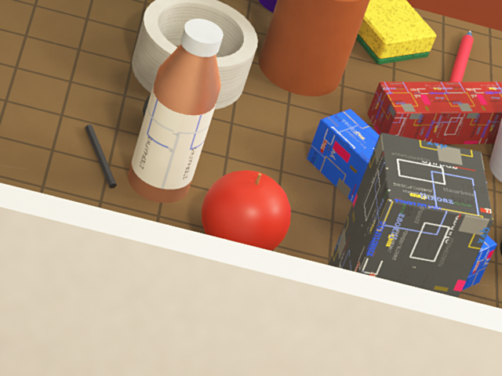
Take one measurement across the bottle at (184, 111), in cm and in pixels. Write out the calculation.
Physical span: about 5.0 cm
Opposite edges: (149, 101), (210, 120)
Span in pixels = sqrt((210 - 149)^2 + (120 - 101)^2) = 64 px
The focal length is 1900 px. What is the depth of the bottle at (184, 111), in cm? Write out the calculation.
Depth = focal length * physical span / span in pixels = 1900 * 5.0 / 64 = 148.4 cm
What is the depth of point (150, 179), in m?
1.498
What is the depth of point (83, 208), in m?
1.102
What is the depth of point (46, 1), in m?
1.674
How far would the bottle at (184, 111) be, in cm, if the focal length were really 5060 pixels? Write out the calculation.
Depth = focal length * physical span / span in pixels = 5060 * 5.0 / 64 = 395.3 cm
